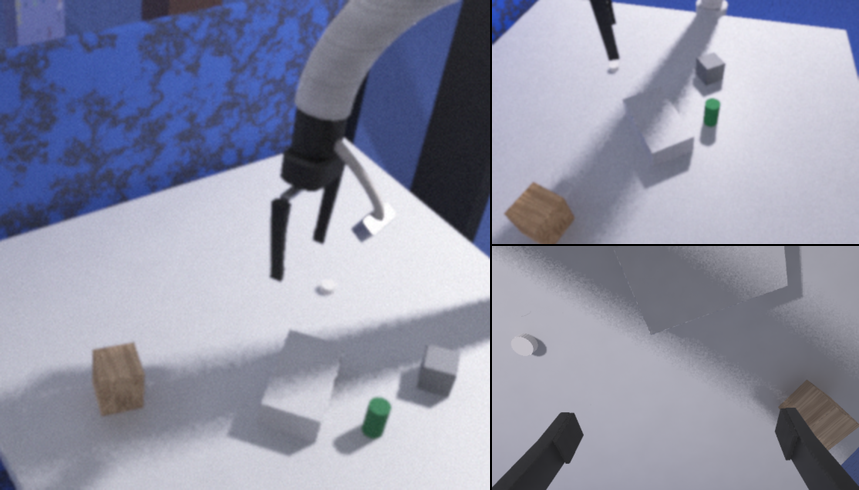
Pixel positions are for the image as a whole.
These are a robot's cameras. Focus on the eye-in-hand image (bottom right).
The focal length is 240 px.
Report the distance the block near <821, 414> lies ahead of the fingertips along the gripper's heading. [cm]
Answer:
13.4
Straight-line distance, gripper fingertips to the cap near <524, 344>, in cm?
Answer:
24.3
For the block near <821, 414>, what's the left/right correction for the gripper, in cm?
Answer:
right 16.9
